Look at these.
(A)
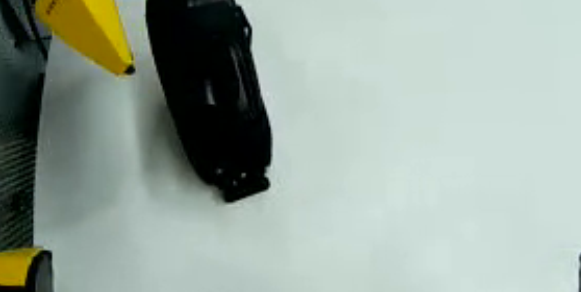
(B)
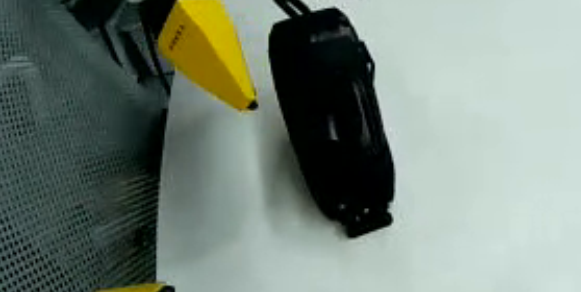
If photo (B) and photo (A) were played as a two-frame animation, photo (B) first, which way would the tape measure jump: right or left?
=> Left
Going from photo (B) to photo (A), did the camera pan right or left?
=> Right
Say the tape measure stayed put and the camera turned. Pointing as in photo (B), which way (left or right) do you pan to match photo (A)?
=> Right
